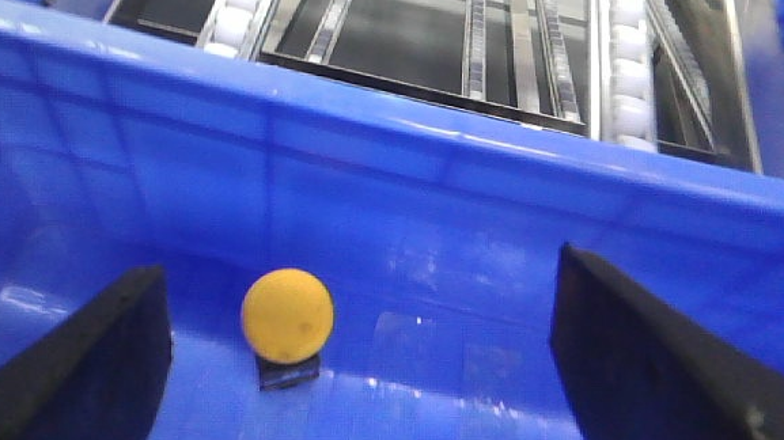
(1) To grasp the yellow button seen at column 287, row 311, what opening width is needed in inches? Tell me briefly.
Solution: Best guess: 1.5in.
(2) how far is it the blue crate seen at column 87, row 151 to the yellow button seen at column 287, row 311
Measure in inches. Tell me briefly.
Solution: Best guess: 4.5in.
